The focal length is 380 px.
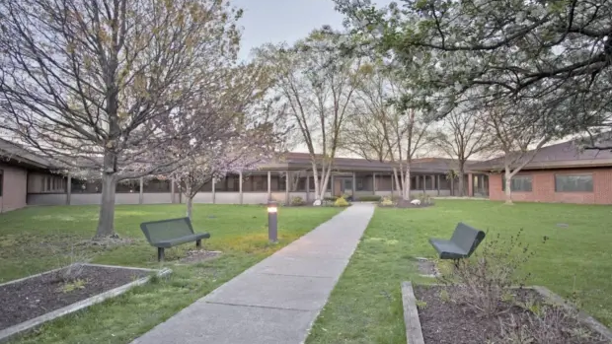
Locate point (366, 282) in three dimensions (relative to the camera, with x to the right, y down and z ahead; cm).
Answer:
(98, 177, 598)

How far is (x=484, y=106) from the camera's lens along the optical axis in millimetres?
4601

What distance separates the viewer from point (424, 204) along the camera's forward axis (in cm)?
2574

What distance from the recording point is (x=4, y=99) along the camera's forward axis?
7863 mm

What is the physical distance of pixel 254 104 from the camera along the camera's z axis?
9837 millimetres

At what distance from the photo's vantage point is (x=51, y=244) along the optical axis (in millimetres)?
9842

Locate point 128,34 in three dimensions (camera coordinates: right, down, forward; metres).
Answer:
(-3.94, -3.06, 8.48)

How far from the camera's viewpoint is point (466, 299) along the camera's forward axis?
4.23 meters

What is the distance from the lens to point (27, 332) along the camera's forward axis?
12.6 ft

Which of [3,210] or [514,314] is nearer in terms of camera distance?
[514,314]

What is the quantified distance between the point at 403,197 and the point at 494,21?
25.2m

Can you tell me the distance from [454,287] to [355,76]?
835 inches

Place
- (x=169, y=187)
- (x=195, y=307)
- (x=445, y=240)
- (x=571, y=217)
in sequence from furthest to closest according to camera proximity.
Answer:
(x=169, y=187) → (x=571, y=217) → (x=445, y=240) → (x=195, y=307)

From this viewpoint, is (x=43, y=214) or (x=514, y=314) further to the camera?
(x=43, y=214)

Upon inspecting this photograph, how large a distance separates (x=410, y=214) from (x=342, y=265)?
42.9 feet

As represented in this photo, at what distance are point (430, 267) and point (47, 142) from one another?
29.5ft

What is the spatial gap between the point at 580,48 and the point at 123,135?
868cm

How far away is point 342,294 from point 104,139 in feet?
22.3

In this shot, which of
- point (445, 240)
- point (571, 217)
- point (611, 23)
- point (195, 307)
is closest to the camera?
point (611, 23)

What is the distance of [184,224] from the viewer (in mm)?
8771

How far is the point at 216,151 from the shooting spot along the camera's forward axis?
32.4 ft

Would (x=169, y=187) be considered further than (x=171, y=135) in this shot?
Yes

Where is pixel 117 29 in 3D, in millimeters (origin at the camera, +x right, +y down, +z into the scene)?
(-3885, -2960, 7870)
